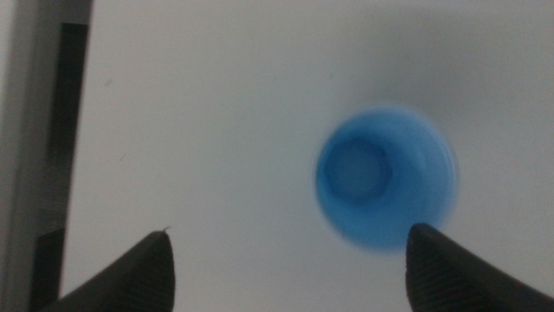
Input: How far away does the surface at 22,50 sit from the point where this was shot (cm)? Reply in plain English.
Output: The camera is separated from the surface at 22,50 by 27.2 cm.
Input: Please report the distance between the lens and the surface at 262,39. Measure in cm. Reply in plain English.
Output: As far as I can tell, the surface at 262,39 is 26.9 cm from the camera.
Input: Give me the range from the camera to the surface at 147,198. Measure in cm. Reply in plain English.
Output: The distance between the camera and the surface at 147,198 comes out to 27.2 cm.
Input: Depth reading at the surface at 273,205 (cm)? Reply in plain English.
Output: The surface at 273,205 lies at roughly 27.0 cm from the camera.
Input: Report the depth value at the surface at 286,99. Measure in cm. Reply in plain English.
Output: The distance between the lens and the surface at 286,99 is 26.9 cm.
Input: camera to the surface at 244,282 distance pls
Measure in cm. Reply in plain English.
Output: Looking through the camera, the surface at 244,282 is about 27.1 cm away.
Input: Distance of the surface at 505,225 from the lens (cm)? Reply in plain English.
Output: The depth at the surface at 505,225 is 26.3 cm.
